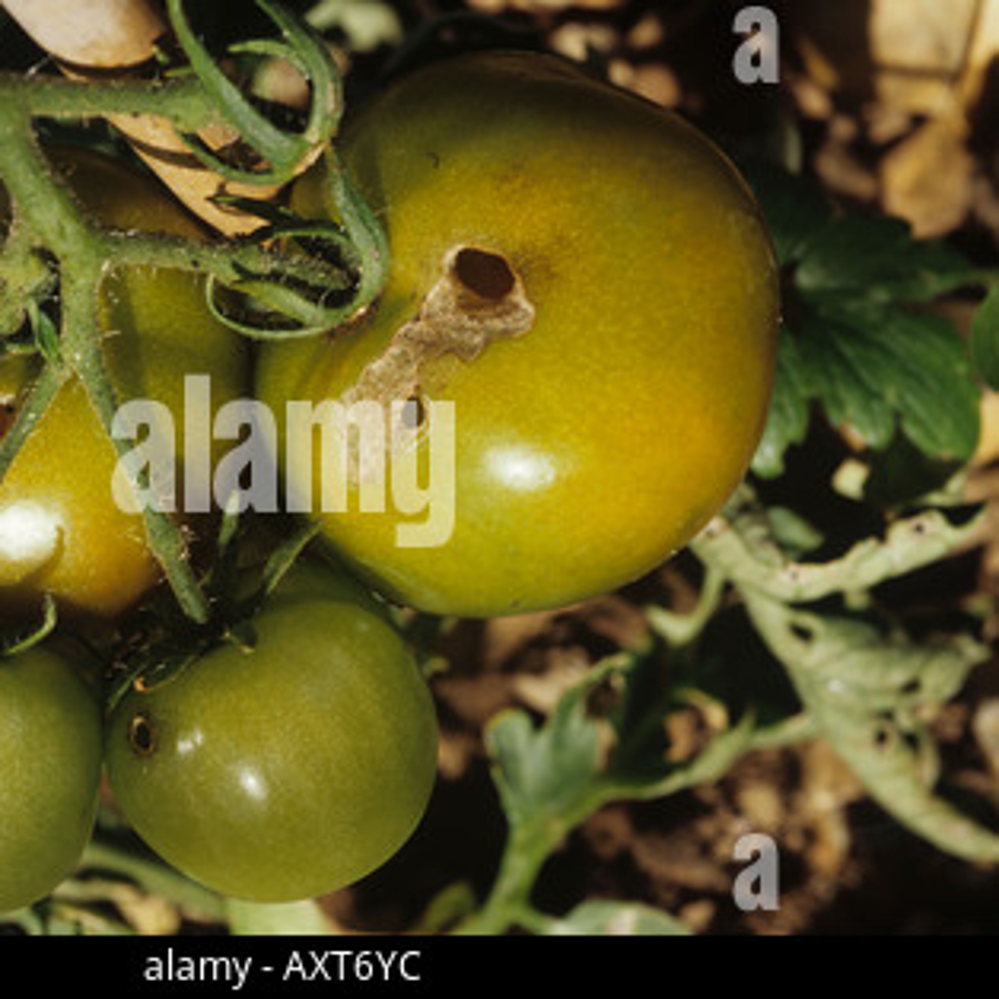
the tomato cluster observed depth:
24 cm
the tomato fruit with hole at (529, 342) observed depth:
23 cm
the spot at (319, 644) observed depth:
24 cm
the spot at (590, 189) observed depth:
23 cm
the spot at (275, 847) observed depth:
24 cm
the spot at (510, 186) observed depth:
23 cm
